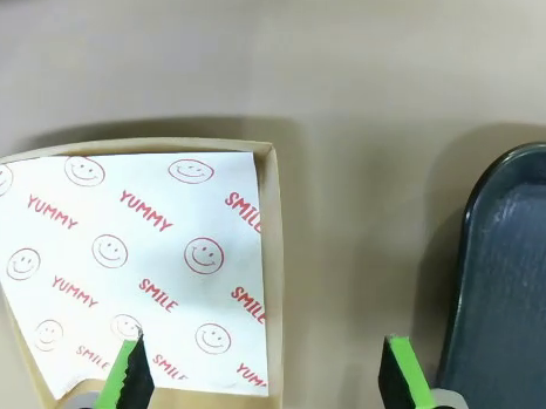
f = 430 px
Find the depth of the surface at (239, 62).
Close to 16.2 cm.
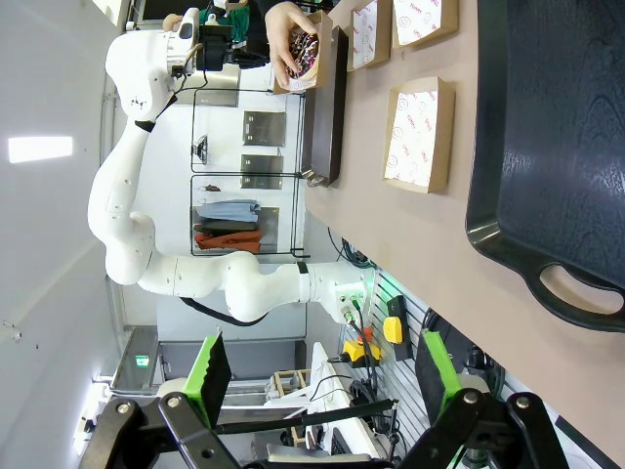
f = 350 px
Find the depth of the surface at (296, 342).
Close to 461.6 cm.
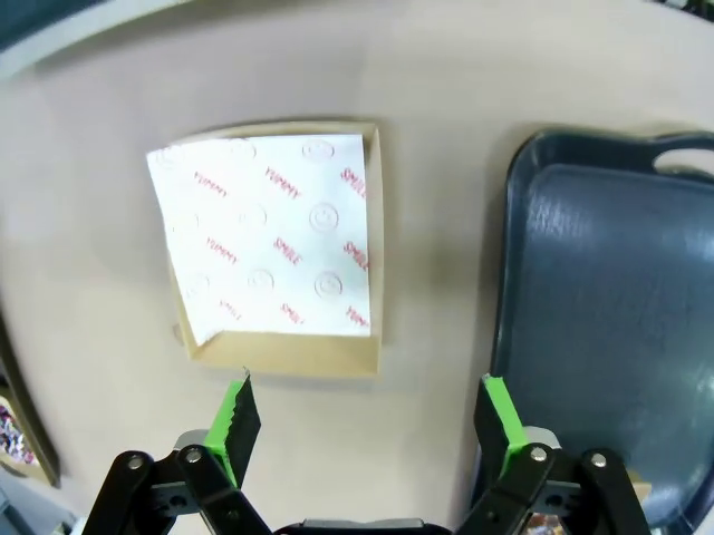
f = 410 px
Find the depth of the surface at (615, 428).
Close to 25.7 cm.
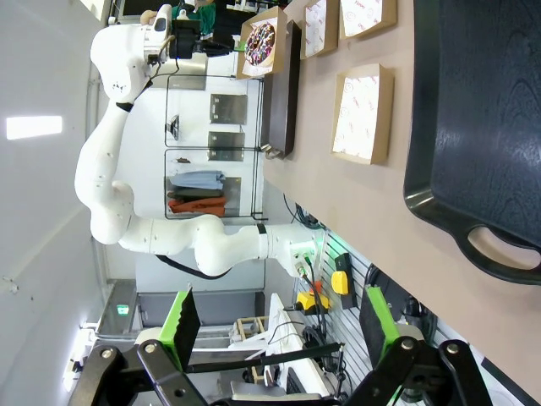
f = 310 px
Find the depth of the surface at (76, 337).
Close to 279.3 cm.
